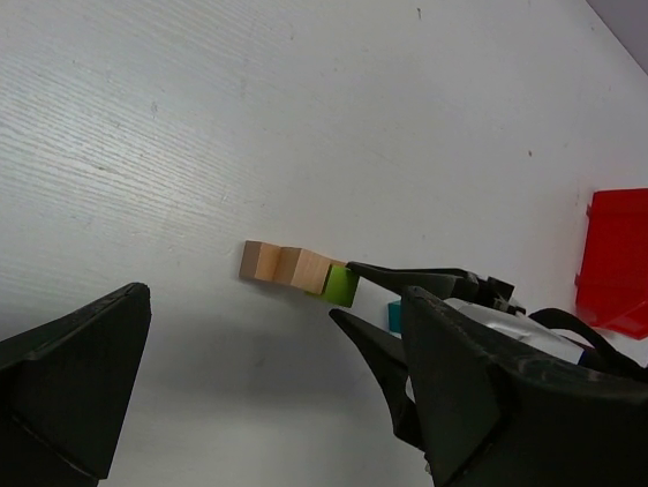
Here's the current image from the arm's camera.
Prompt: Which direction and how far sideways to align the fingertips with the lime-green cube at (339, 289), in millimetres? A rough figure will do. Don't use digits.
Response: Thirty-nine millimetres to the right

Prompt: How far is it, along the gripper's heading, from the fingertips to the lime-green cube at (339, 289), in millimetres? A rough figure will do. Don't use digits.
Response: Eighty-nine millimetres

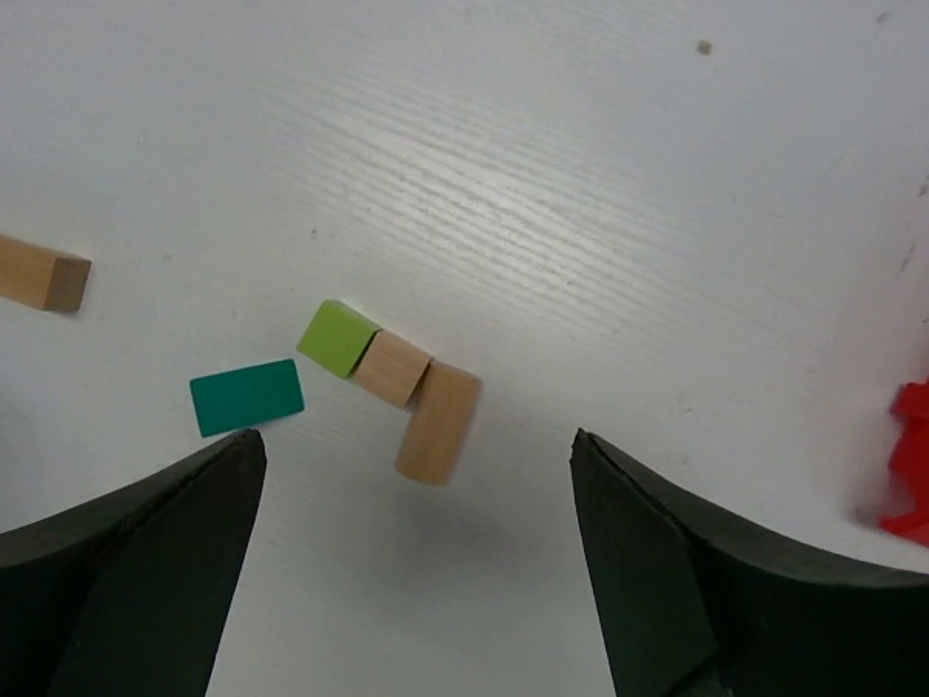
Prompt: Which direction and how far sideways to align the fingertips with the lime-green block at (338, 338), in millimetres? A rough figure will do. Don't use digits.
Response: Thirty-eight millimetres to the left

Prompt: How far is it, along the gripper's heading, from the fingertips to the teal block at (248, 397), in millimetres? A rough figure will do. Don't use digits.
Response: Eighty-two millimetres

